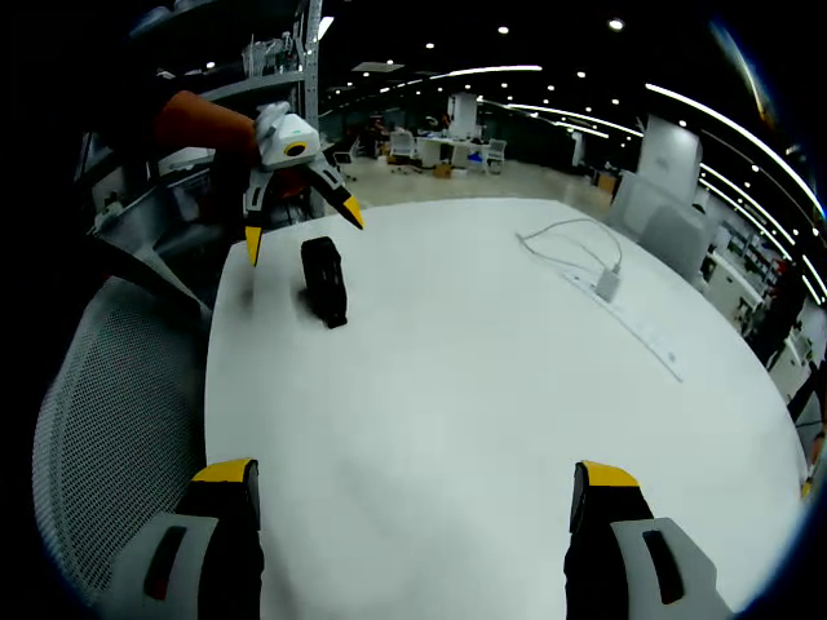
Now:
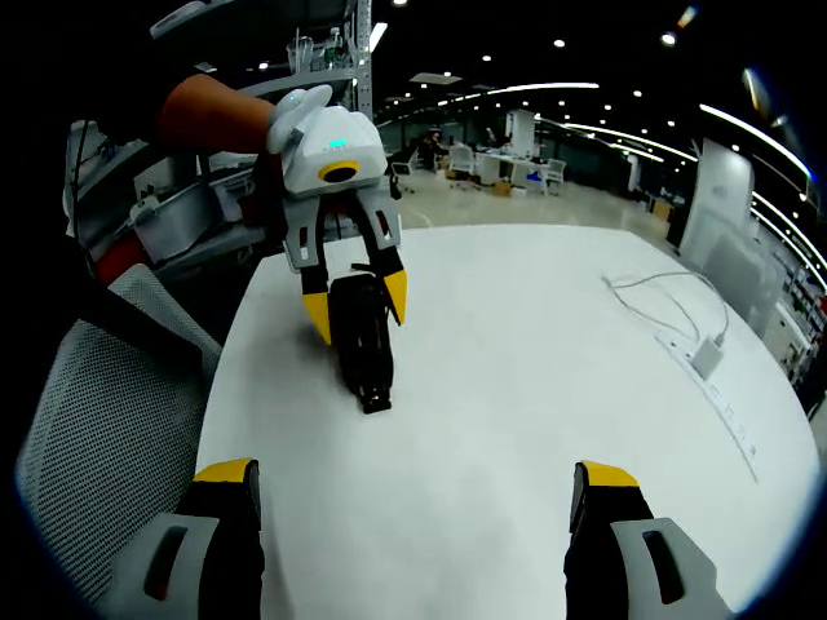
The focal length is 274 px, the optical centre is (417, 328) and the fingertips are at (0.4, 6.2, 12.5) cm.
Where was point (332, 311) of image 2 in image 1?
[306, 261]
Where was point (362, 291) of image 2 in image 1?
[323, 244]
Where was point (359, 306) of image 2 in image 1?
[323, 252]
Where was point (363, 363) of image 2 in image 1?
[325, 296]
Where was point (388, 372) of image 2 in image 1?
[343, 302]
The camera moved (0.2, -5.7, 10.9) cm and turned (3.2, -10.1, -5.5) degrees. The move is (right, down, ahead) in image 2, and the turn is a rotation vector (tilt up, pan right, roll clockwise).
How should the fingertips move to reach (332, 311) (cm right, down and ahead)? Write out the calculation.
Same point in image 1: (306, 261)
Lens distortion: too large to triangulate
Depth ≈ 21.6 cm
Right of the camera ≈ -6.9 cm
Down from the camera ≈ -1.3 cm
Offset = (right, down, depth) - fingertips = (-6.9, -1.3, 21.6) - (0.4, 6.2, 12.5) = (-7.3, -7.5, 9.1) cm
Is that point where the fingertips would close? no
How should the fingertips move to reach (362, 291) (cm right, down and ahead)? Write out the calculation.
Same point in image 1: (323, 244)
Lens distortion: too large to triangulate
Depth ≈ 20.5 cm
Right of the camera = (x - centre x) * depth / focal length = (362 - 417) * 20.5 / 274 = -4.1 cm
Down from the camera = (y - centre y) * depth / focal length = (291 - 328) * 20.5 / 274 = -2.8 cm
Offset = (right, down, depth) - fingertips = (-4.1, -2.8, 20.5) - (0.4, 6.2, 12.5) = (-4.5, -9.0, 8.0) cm
Is that point where the fingertips would close? no
